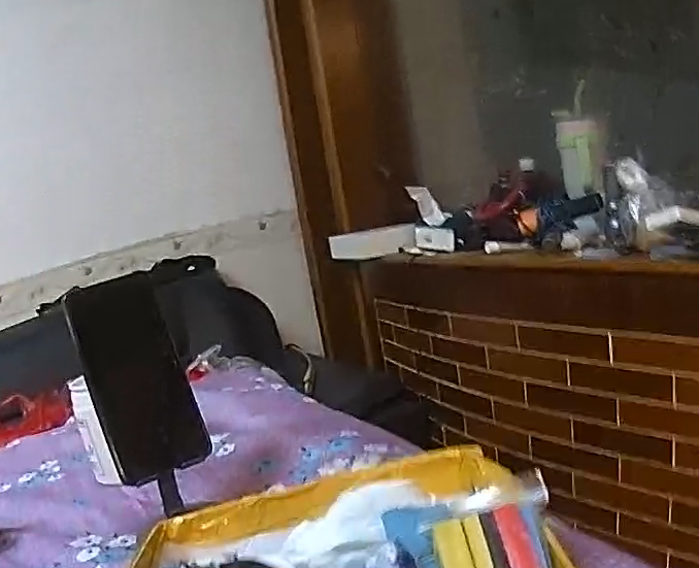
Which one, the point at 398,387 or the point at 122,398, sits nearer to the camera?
the point at 122,398

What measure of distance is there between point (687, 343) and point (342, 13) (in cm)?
132.1

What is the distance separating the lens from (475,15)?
4.437 ft

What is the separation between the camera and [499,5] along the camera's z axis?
4.168 feet

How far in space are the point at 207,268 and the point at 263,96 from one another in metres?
0.65

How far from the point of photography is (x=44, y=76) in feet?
5.87

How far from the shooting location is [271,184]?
2.16 meters

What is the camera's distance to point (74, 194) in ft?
6.07

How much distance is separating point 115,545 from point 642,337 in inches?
30.74

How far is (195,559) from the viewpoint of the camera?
1.255 feet

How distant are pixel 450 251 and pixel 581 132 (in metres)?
0.37

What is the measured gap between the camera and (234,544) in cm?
39.2

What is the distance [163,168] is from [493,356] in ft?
4.25

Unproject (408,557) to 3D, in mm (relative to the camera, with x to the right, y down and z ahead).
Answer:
(27, 127, 275)

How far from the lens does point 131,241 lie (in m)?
1.94

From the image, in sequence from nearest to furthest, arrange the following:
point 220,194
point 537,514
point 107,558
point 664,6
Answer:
point 537,514 → point 107,558 → point 664,6 → point 220,194

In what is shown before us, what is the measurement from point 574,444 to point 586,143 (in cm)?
57.9

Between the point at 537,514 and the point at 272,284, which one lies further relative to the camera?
the point at 272,284

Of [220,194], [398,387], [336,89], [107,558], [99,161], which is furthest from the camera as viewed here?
[220,194]

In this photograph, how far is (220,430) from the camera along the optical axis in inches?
25.81

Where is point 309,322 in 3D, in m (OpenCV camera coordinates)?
(-0.134, 0.128, 2.157)

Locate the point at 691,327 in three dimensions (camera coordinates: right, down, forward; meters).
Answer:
(0.486, 0.040, 0.818)

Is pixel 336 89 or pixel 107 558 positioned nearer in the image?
pixel 107 558
